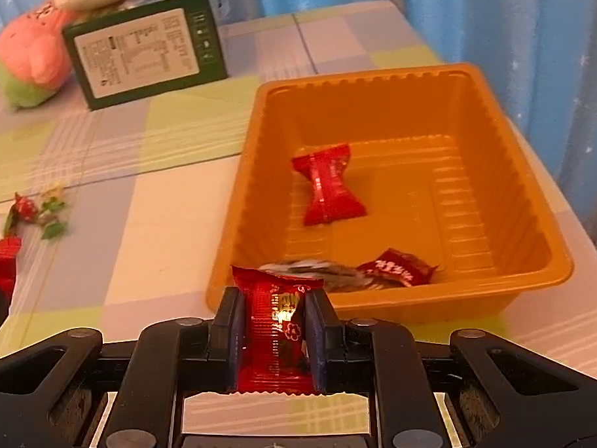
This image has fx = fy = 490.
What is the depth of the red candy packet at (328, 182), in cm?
42.7
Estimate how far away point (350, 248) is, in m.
0.378
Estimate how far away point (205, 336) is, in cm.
9.8
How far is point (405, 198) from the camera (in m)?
0.412
